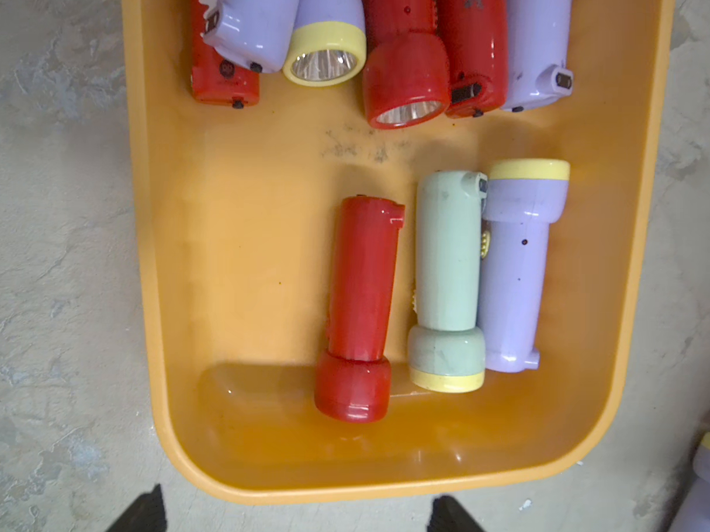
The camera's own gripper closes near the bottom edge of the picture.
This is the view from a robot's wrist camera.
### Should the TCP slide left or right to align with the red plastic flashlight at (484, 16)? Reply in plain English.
From what I can see, right.

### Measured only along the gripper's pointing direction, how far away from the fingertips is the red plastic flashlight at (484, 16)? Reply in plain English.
18.2 centimetres along the approach axis.

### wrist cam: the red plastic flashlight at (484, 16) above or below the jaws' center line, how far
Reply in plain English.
11.8 centimetres up.

